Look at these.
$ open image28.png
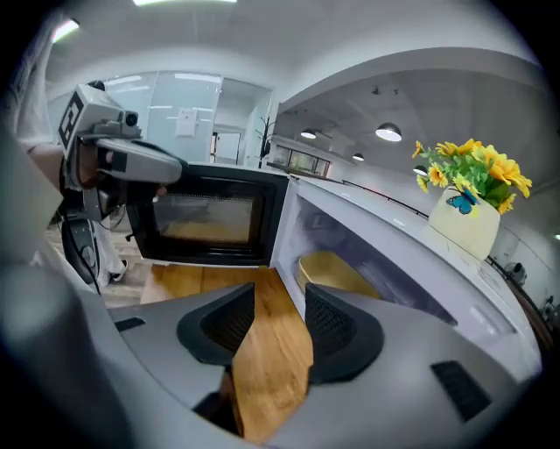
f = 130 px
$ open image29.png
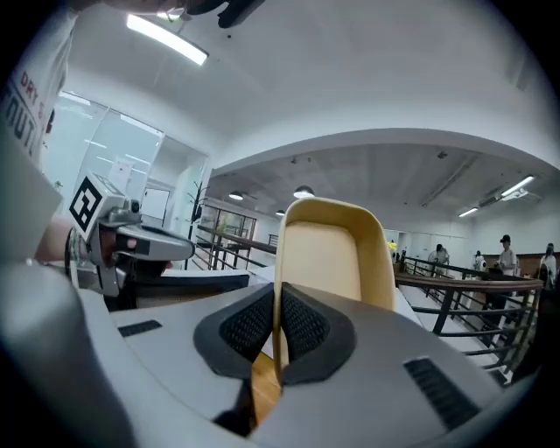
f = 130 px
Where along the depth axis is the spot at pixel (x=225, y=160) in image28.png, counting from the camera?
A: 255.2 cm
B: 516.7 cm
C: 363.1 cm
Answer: C: 363.1 cm
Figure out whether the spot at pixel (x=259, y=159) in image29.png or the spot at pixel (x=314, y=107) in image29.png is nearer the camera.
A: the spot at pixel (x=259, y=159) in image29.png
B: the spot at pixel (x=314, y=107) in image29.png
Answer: B: the spot at pixel (x=314, y=107) in image29.png
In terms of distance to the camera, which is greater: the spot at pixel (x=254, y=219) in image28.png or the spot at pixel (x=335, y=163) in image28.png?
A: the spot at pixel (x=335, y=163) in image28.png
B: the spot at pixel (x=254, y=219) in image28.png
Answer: A: the spot at pixel (x=335, y=163) in image28.png
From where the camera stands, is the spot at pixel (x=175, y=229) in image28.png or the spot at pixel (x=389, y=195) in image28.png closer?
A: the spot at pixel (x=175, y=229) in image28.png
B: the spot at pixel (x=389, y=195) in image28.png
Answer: A: the spot at pixel (x=175, y=229) in image28.png
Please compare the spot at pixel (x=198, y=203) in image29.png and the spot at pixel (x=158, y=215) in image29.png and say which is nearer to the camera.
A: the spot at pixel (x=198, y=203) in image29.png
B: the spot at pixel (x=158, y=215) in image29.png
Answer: A: the spot at pixel (x=198, y=203) in image29.png
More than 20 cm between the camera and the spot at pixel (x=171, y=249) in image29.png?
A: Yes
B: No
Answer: B: No
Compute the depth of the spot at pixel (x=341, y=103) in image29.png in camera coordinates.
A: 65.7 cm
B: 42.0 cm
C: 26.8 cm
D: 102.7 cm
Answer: D: 102.7 cm
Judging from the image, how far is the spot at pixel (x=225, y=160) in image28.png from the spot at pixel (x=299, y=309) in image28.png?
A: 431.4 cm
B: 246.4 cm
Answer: A: 431.4 cm
